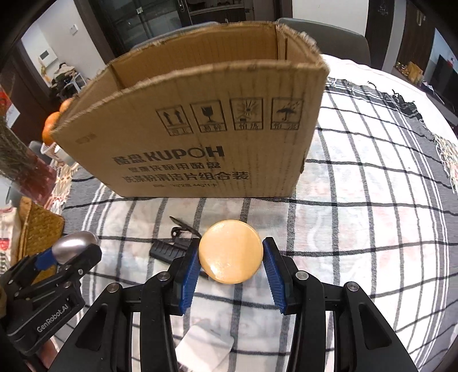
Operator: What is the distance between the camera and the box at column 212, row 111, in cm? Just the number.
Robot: 8.7
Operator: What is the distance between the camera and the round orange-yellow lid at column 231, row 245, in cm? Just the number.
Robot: 10.0
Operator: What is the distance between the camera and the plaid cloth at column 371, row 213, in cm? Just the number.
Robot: 16.7
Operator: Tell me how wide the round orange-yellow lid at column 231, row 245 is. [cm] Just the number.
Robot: 3.8
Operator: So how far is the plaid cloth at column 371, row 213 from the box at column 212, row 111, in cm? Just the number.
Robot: 21.0
